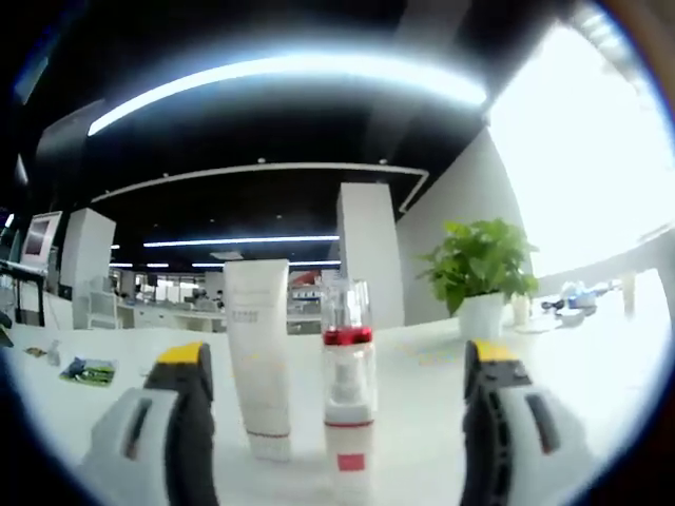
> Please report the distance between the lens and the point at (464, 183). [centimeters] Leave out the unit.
225.9
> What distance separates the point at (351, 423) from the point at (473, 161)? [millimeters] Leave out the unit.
2763
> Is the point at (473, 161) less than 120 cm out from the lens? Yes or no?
no
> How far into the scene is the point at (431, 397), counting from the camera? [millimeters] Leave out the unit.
244
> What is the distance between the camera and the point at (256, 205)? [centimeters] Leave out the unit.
355.7
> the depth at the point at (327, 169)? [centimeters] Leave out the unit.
285.6
